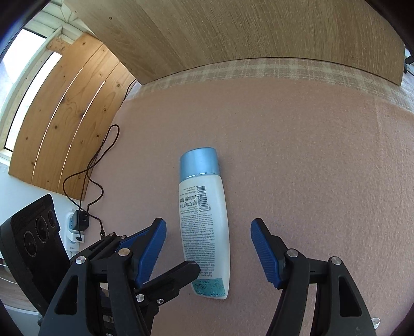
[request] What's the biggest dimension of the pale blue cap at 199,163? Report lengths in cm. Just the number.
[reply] 3.9
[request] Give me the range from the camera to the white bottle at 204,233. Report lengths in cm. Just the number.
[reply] 12.9
